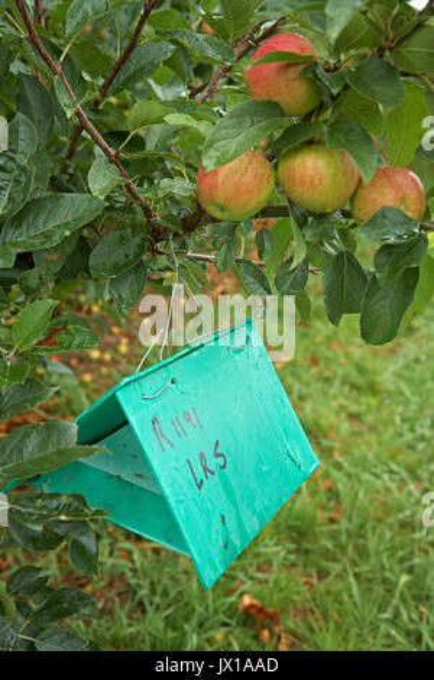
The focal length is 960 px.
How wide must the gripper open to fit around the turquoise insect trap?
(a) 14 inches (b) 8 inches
b
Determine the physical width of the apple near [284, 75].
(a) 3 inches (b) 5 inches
a
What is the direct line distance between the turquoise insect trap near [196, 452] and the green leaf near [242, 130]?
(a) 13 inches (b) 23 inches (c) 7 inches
a
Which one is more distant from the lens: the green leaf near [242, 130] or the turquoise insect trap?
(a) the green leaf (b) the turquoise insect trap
b
